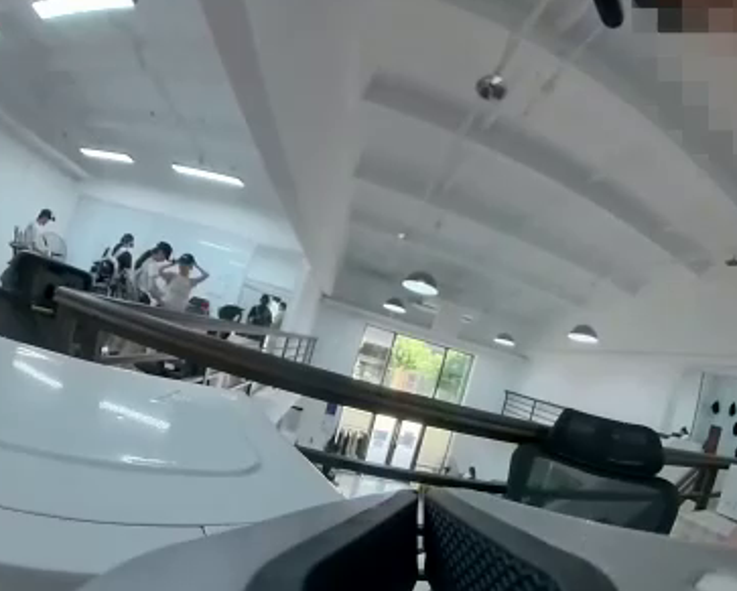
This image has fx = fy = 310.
Q1. how far away is pixel x=648, y=327 from the camera in this shot
Use m. Answer in a sentence.
A1. Pixel x=648, y=327 is at a depth of 3.8 m.

Q2. Tell me the distance from the viewpoint to pixel x=543, y=360. Use m. Answer in a sentence.
A2. The camera sees pixel x=543, y=360 at a depth of 5.2 m.

Q3. In this picture, how far from the camera is pixel x=236, y=191? Use m. Answer in a sentence.
A3. In camera coordinates, pixel x=236, y=191 has a depth of 5.0 m.

Q4. Which one's nearer, pixel x=392, y=151 or pixel x=500, y=307? Answer in a sentence.
A4. Looking at pixel x=392, y=151 and pixel x=500, y=307, the camera sits closer to pixel x=392, y=151.

